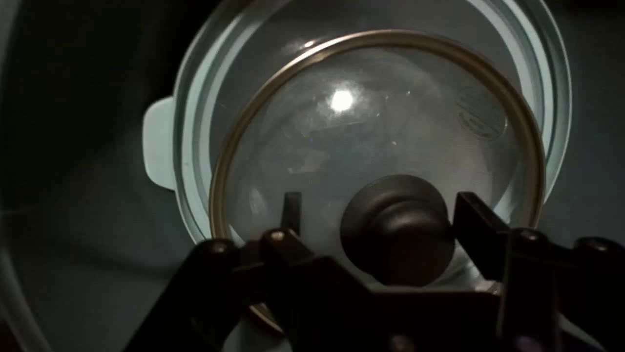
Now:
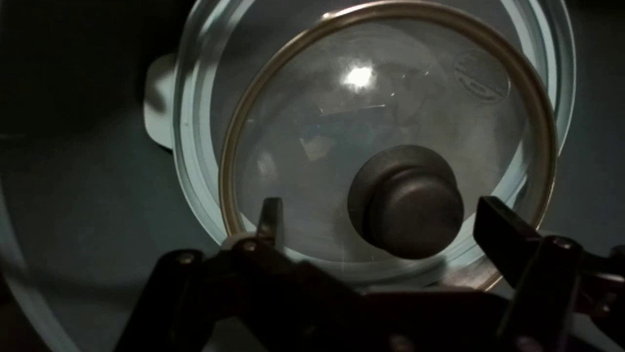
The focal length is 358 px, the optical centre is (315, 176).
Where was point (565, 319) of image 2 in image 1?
on the gripper
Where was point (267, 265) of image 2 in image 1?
on the gripper
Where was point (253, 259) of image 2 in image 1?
on the gripper
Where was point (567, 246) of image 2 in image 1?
on the gripper
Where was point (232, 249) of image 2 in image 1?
on the gripper
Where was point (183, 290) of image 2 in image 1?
on the gripper
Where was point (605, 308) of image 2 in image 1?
on the gripper
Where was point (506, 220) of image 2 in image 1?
on the gripper
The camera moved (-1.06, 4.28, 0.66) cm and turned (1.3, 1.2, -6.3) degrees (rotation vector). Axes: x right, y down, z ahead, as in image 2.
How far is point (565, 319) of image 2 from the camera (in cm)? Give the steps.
In image 1: it moves with the camera, so can't triangulate
Depth ≈ 7.6 cm
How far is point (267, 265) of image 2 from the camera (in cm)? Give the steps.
In image 1: it moves with the camera, so can't triangulate
Depth ≈ 10.4 cm
